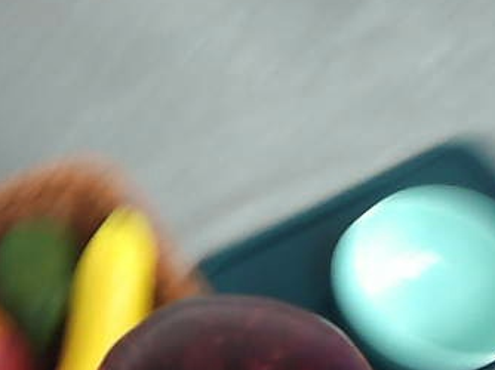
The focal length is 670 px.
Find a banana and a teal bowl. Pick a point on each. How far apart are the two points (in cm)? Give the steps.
Banana: pixel (114, 277), depth ≈ 37.7 cm
Teal bowl: pixel (440, 274), depth ≈ 47.0 cm
Difference in the image plane ≈ 21.0 cm
Depth difference = 47.0 - 37.7 = 9.3 cm
Total distance = √(difference in the image plane² + depth difference²) = √(21.0² + 9.3²) = 23.0 cm
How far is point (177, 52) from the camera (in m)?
0.577
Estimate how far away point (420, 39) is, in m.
0.610
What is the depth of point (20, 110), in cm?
53.1
